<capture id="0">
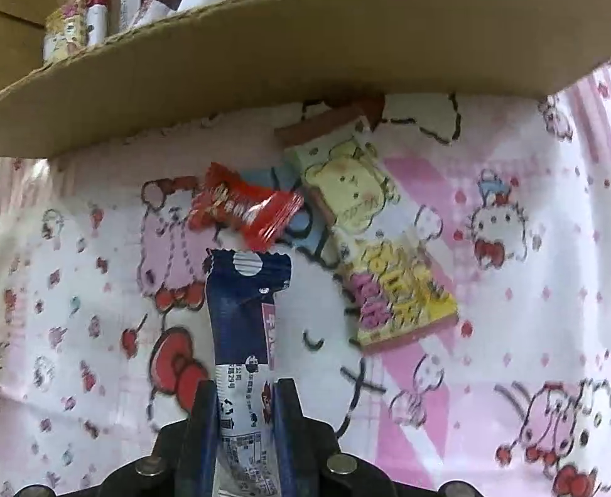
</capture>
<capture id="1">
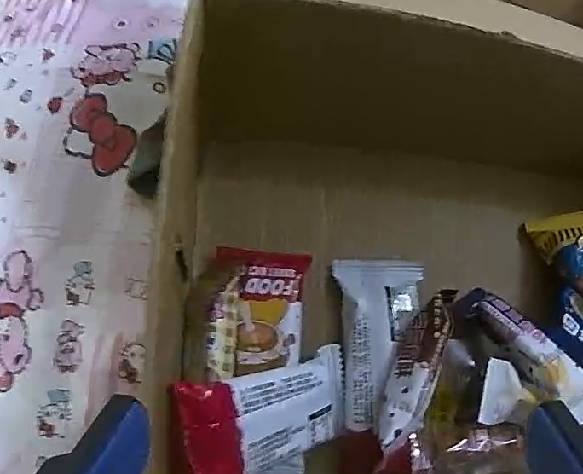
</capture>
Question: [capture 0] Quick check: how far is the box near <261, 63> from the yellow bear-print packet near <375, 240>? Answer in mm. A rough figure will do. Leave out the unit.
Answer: 70

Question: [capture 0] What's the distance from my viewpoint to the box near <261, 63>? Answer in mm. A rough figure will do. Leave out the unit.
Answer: 110

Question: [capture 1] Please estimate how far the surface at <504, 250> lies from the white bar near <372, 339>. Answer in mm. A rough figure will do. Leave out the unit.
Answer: 97

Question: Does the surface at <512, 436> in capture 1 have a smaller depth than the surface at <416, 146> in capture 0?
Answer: no

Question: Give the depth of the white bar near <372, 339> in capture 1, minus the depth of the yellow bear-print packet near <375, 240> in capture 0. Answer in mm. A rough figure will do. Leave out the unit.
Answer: 98

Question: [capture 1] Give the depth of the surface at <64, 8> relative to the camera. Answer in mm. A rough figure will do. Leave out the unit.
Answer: 361

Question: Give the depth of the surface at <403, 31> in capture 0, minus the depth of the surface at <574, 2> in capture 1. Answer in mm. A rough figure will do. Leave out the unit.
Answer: -250

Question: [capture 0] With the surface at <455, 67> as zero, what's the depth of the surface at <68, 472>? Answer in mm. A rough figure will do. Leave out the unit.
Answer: 31

